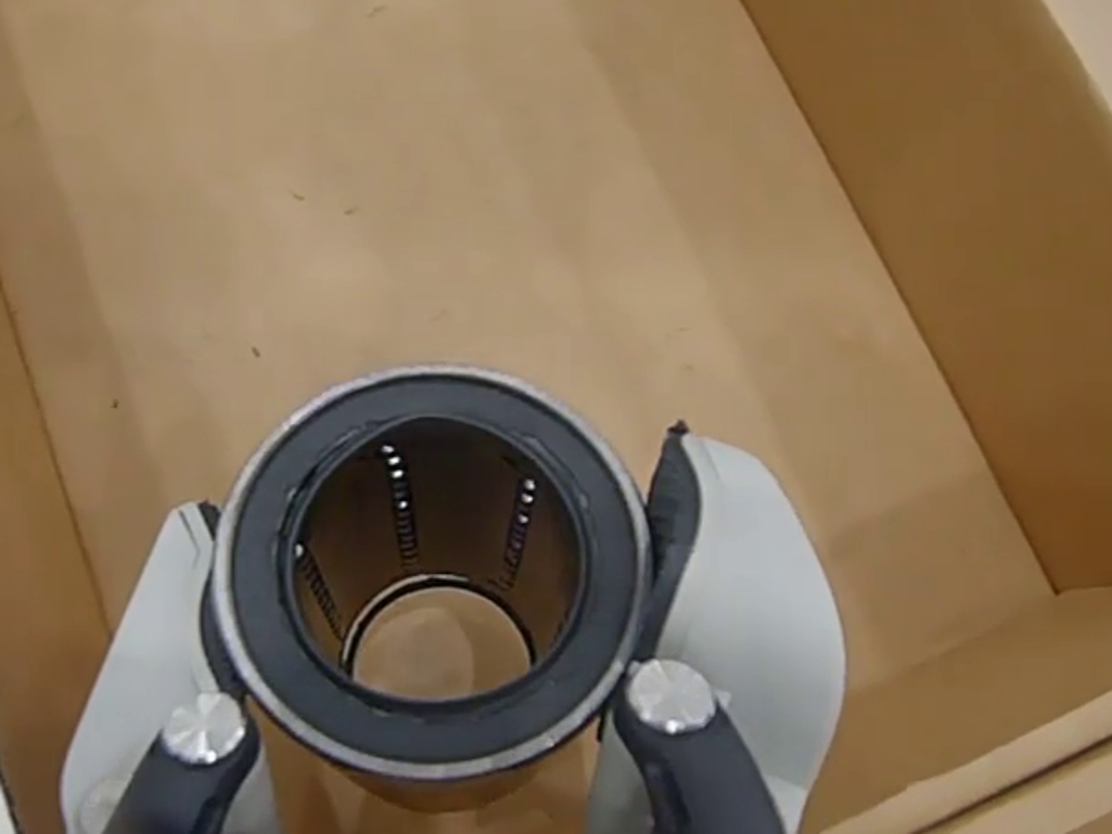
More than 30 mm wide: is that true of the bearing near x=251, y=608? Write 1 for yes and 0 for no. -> 1
